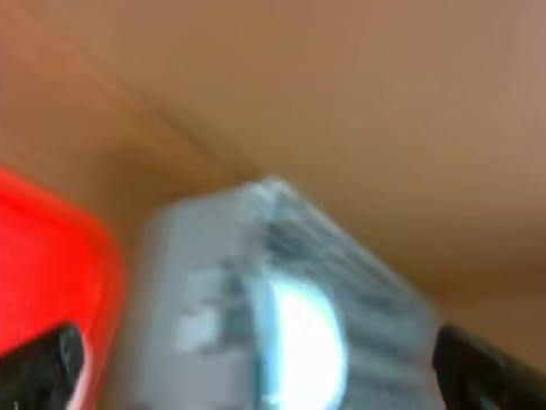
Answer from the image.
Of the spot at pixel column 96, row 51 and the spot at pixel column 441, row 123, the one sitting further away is the spot at pixel column 441, row 123.
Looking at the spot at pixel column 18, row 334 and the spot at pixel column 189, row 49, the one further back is the spot at pixel column 189, row 49.
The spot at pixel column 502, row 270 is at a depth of 60.1 cm.
